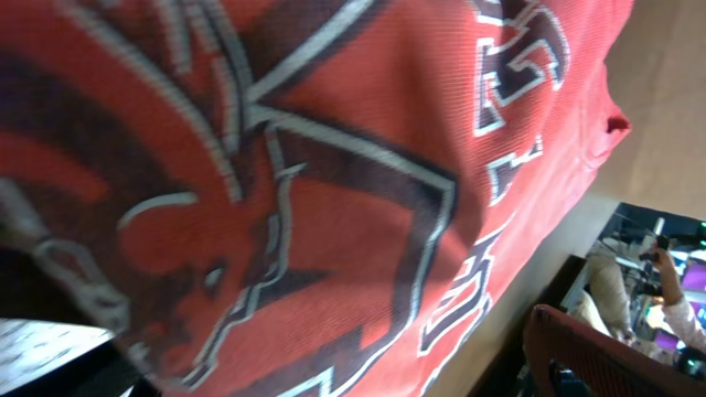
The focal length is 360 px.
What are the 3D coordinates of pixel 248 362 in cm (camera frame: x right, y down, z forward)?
(-2.0, 3.0, 6.5)

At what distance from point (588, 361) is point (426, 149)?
53 millimetres

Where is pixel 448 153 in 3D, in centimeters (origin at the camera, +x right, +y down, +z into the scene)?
(2.0, -1.0, 8.0)

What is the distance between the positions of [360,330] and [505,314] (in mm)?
293

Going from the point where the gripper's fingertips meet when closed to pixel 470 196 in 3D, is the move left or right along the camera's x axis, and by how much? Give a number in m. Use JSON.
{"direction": "right", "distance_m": 0.029}

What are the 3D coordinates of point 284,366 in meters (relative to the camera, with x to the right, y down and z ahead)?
(-0.014, 0.033, 0.070)

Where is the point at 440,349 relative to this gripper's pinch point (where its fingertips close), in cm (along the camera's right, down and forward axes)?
(2.9, 1.6, 2.3)

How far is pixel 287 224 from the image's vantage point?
6.1 cm

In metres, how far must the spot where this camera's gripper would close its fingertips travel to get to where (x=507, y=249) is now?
0.073

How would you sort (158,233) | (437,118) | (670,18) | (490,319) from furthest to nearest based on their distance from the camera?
(670,18), (490,319), (437,118), (158,233)

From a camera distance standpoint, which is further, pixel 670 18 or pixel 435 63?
pixel 670 18

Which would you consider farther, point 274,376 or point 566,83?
point 566,83

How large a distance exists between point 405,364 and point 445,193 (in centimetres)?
5.3

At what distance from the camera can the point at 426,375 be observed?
116 mm

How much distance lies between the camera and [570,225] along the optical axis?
0.440 m

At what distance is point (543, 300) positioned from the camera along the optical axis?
41.9cm

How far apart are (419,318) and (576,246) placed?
0.512m

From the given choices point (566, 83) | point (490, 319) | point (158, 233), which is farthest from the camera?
point (490, 319)

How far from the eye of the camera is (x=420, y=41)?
2.63 inches

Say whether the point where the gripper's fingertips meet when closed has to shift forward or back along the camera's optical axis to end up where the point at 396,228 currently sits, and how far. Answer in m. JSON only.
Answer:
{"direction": "back", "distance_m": 0.019}

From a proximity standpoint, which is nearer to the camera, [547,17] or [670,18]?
[547,17]

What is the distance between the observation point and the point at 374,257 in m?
0.075

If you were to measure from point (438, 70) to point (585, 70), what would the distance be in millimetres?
79

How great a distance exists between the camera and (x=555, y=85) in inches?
4.00

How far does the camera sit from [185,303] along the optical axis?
56mm

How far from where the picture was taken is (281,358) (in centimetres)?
6.9

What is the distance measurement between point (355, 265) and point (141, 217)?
1.55 inches
